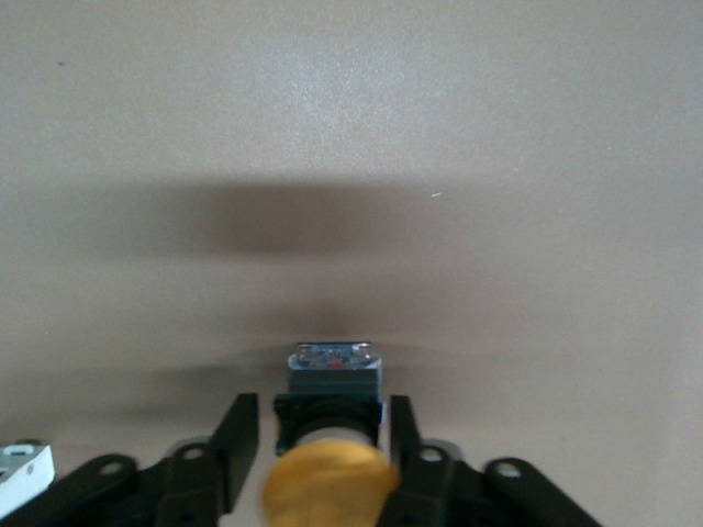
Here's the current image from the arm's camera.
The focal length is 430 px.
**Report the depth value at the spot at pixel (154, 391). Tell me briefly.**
I'd say 18.3 centimetres.

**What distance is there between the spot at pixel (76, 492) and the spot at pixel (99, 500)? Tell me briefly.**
roughly 0.7 centimetres

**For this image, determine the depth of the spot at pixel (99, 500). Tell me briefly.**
About 9.8 centimetres from the camera.

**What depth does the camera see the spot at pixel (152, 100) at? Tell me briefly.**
Approximately 15.8 centimetres.

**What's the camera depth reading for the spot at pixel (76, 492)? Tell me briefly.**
Somewhere near 10.0 centimetres.

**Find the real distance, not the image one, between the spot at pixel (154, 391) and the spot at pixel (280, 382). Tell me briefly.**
Best guess: 5.5 centimetres.

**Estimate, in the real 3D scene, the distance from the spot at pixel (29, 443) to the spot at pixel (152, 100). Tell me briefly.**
15.6 centimetres or so.

